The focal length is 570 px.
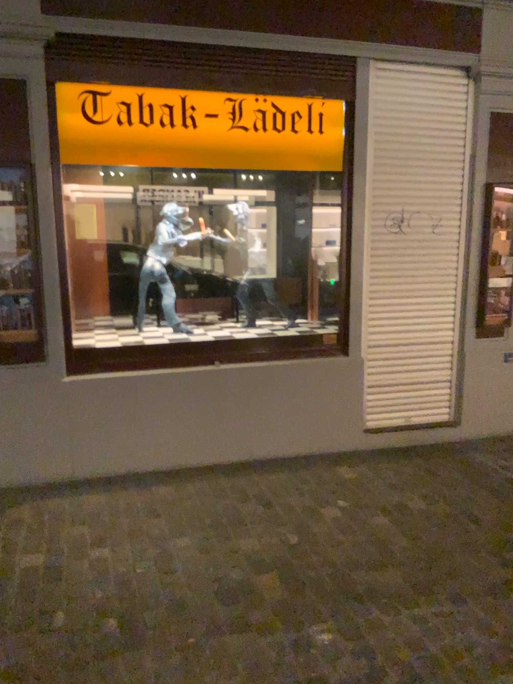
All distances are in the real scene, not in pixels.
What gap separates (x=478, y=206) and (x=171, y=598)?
3192 mm

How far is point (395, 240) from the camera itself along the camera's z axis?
3916 mm

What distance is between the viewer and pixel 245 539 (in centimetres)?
283

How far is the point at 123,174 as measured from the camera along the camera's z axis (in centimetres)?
347

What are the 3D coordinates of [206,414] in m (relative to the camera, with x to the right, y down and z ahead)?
(-0.32, 0.51, 3.66)

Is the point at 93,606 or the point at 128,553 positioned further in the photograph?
the point at 128,553

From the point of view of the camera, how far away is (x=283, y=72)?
3500 millimetres

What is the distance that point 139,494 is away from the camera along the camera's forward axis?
3285 mm

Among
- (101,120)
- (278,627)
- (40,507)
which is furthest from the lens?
(101,120)

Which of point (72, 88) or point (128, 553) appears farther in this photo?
point (72, 88)

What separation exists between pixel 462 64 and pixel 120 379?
9.95 ft

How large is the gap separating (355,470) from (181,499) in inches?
45.2

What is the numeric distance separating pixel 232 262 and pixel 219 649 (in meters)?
2.52

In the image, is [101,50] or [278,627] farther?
[101,50]

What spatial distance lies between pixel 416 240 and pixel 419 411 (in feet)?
4.08

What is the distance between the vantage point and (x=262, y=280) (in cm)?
407

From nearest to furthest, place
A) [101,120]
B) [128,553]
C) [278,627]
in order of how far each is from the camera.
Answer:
1. [278,627]
2. [128,553]
3. [101,120]

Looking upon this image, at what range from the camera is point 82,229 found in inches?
133

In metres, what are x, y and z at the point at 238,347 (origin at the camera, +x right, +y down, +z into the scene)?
(-0.12, 0.09, 3.79)

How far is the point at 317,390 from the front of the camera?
3877 mm

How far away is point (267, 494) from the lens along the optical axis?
3.31 metres

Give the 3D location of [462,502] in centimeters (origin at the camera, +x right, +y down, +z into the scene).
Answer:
(118, 96, 325)

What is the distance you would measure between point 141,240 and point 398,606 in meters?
2.45
